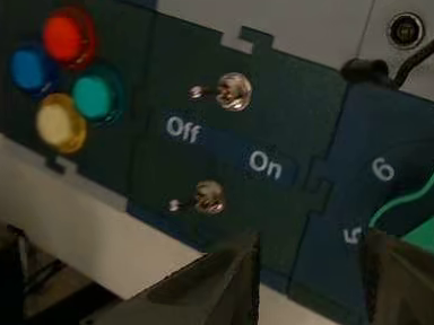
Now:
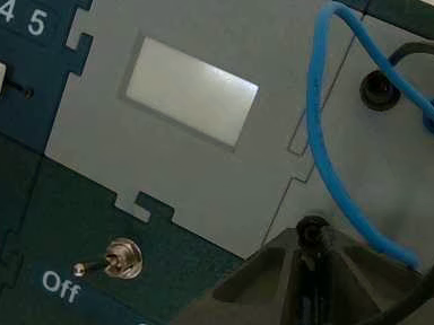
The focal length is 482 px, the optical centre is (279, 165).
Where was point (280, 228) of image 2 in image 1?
[374, 33]
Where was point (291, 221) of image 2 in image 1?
[383, 24]
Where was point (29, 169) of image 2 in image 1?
[147, 27]
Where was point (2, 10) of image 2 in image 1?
out of view
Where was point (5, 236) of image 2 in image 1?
[133, 93]
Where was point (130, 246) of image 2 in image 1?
[238, 78]
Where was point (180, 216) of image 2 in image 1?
[278, 41]
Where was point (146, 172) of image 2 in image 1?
[245, 6]
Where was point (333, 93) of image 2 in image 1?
out of view
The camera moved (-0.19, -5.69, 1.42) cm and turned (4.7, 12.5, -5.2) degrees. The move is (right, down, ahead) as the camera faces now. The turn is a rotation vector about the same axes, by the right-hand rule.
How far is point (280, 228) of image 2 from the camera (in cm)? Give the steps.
Same point in image 1: (374, 33)
Lens distortion: small
With the camera's turn undone = (374, 33) rotated by (-4.7, -12.5, 5.2) degrees = (276, 81)
Parallax in y = 81 - 228 = -147 px
Pixels from centre = 81 - 165 = -84 px
Depth = (focal length × move down - pixels from centre × move ahead) / parallax = (482 × (-5.69) - (-84) × 1.42) / (-147) = (-2742.58 - (-119.28)) / (-147) = -2623.3 / (-147) = 17.8 cm
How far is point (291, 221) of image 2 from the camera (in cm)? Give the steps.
Same point in image 1: (383, 24)
Lens distortion: small
With the camera's turn undone = (383, 24) rotated by (-4.7, -12.5, 5.2) degrees = (285, 74)
Parallax in y = 74 - 221 = -147 px
Pixels from centre = 74 - 165 = -91 px
Depth = (focal length × move down - pixels from centre × move ahead) / parallax = (482 × (-5.69) - (-91) × 1.42) / (-147) = (-2742.58 - (-129.22)) / (-147) = -2613.36 / (-147) = 17.8 cm
